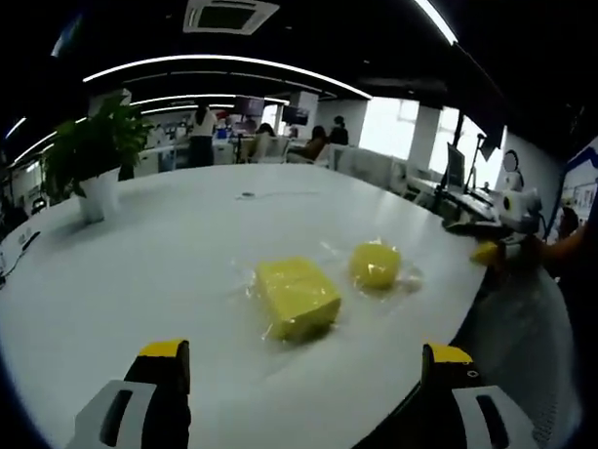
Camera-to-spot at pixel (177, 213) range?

Approximately 17.3 inches.

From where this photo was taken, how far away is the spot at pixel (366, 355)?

Approximately 6.9 inches.

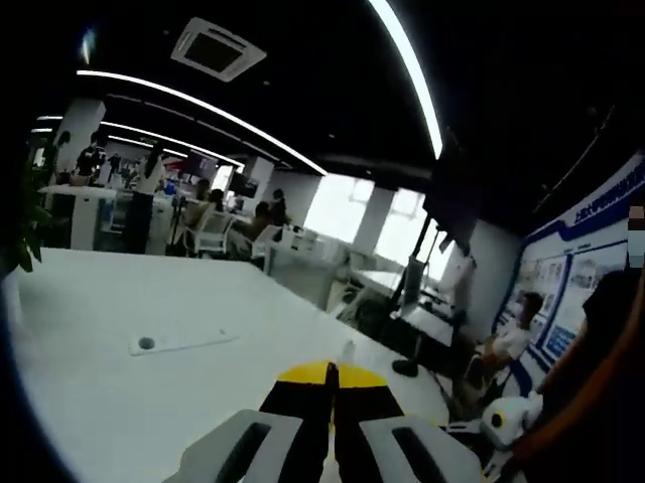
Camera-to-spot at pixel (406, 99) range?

Approximately 78.2 inches.

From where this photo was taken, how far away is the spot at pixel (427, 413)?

Approximately 16.0 inches.

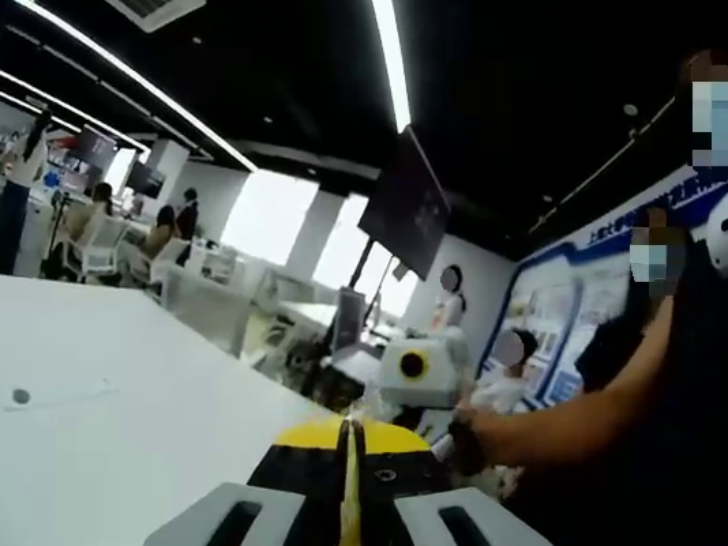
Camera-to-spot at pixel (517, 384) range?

Approximately 61.1 inches.

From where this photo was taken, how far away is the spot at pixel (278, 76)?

Approximately 102.4 inches.

